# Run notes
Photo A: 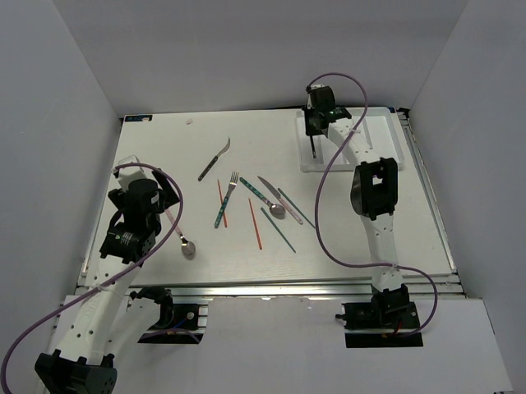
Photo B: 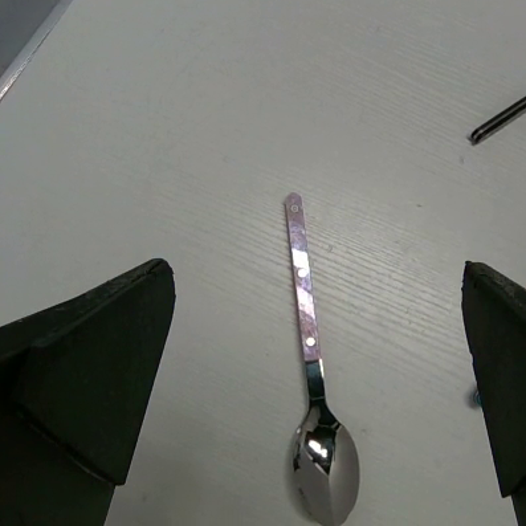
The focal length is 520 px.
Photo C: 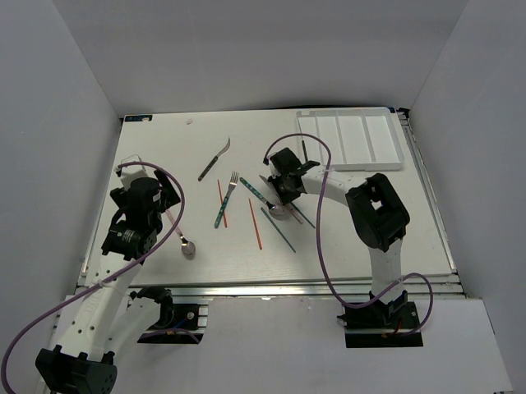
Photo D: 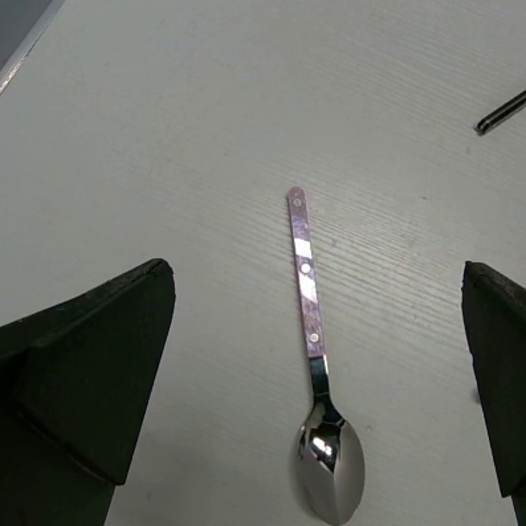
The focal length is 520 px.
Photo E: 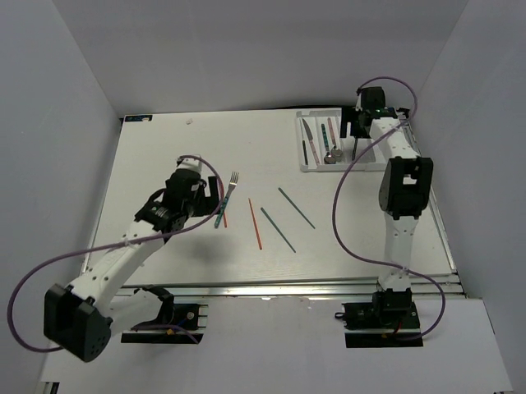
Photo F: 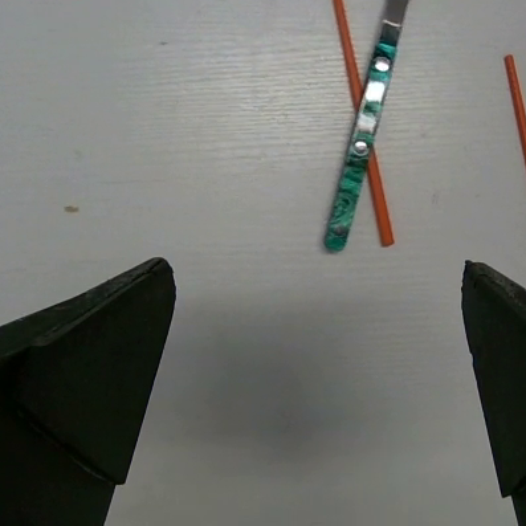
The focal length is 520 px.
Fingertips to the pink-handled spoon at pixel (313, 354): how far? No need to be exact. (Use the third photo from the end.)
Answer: About 21cm
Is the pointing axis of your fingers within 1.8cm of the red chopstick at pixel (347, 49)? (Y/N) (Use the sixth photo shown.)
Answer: N
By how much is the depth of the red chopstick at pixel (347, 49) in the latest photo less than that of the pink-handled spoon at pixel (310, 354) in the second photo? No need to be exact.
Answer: 6cm
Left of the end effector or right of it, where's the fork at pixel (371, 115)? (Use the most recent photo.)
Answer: Right
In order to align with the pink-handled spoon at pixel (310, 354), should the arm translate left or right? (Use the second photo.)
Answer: Left
